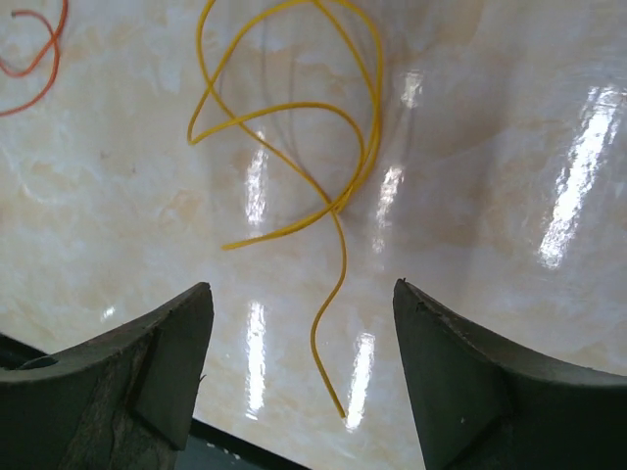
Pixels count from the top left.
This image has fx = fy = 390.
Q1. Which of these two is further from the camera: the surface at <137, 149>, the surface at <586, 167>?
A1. surface at <137, 149>

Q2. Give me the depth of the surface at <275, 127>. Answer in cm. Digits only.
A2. 18.0

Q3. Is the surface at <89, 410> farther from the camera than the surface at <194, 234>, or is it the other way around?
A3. surface at <194, 234>

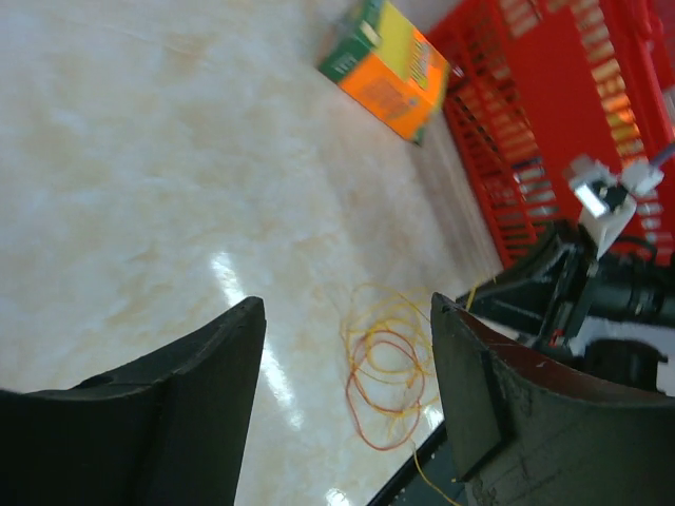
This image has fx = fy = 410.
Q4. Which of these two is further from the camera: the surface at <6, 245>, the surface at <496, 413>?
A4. surface at <6, 245>

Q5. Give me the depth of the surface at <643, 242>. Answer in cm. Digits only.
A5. 41.3

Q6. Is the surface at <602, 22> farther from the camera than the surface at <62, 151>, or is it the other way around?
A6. surface at <602, 22>

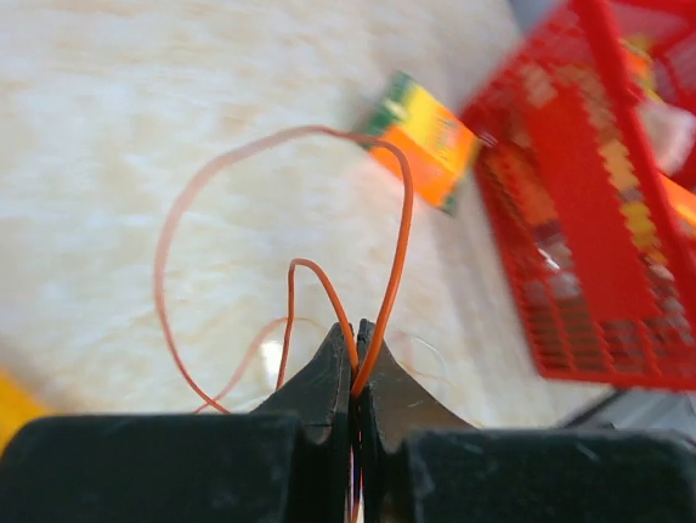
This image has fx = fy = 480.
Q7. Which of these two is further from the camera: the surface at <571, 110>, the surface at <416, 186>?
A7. surface at <416, 186>

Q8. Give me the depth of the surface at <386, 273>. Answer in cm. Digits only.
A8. 54.3

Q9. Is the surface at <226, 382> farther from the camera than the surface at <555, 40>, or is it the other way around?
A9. surface at <555, 40>

